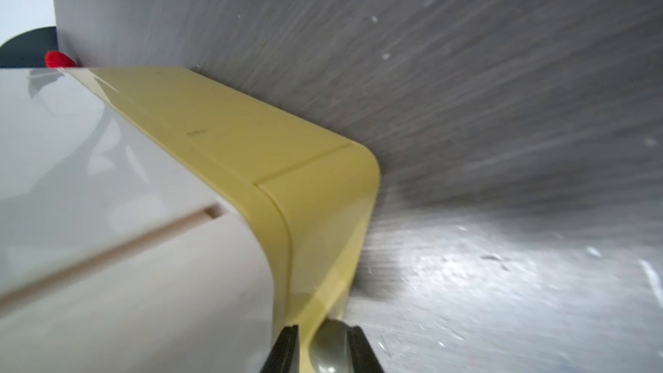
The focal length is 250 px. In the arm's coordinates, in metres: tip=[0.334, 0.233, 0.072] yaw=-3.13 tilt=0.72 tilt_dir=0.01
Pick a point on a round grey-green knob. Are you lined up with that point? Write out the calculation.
Round grey-green knob: at (329, 352)
Spot straight below the gripper: (399, 259)
Gap right in the picture ≈ -0.010 m
Gap up in the picture ≈ -0.034 m
Picture right, in the arm's axes = (cos(yaw), sin(yaw)) = (cos(-3.13), sin(-3.13)) = (-1.000, -0.012)
Picture up, in the arm's axes = (-sin(yaw), cos(yaw)) = (0.012, -1.000)
Move = gap right × picture right + gap up × picture up = -0.010 × (-1.000, -0.012) + (-0.034) × (0.012, -1.000) = (0.010, 0.034) m
New position = tip + move = (0.334, 0.233) + (0.010, 0.034) = (0.344, 0.267) m
Distance to move = √(0.010² + 0.034²) = 0.035 m
Lined up (within 0.02 m)? 0.035 ≥ 0.02, so no
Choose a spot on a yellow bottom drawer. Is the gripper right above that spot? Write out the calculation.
Yellow bottom drawer: at (318, 211)
Spot straight below the gripper: (399, 259)
Gap right in the picture ≈ -0.014 m
Gap up in the picture ≈ 0.043 m
Picture right, in the arm's axes = (cos(yaw), sin(yaw)) = (cos(-3.13), sin(-3.13)) = (-1.000, -0.012)
Picture up, in the arm's axes = (-sin(yaw), cos(yaw)) = (0.012, -1.000)
Move = gap right × picture right + gap up × picture up = -0.014 × (-1.000, -0.012) + 0.043 × (0.012, -1.000) = (0.015, -0.043) m
New position = tip + move = (0.334, 0.233) + (0.015, -0.043) = (0.349, 0.190) m
Distance to move = √(0.015² + (-0.043)²) = 0.046 m
Lined up (within 0.02 m)? 0.046 ≥ 0.02, so no
